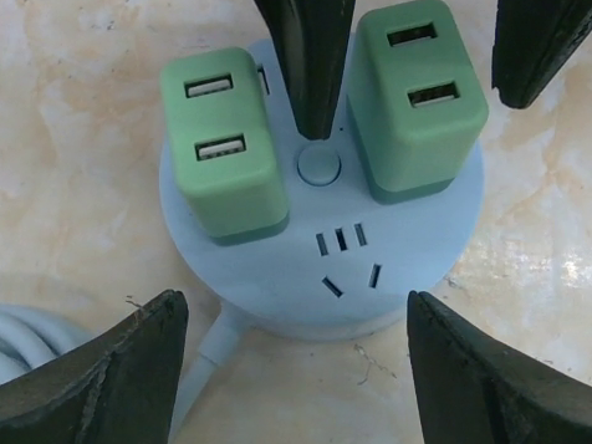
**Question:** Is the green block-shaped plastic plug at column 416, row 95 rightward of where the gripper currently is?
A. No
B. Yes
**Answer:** B. Yes

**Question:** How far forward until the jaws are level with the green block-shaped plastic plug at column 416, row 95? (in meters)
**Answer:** 0.03 metres

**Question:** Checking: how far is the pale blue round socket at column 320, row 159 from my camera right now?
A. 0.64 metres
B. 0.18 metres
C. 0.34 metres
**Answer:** B. 0.18 metres

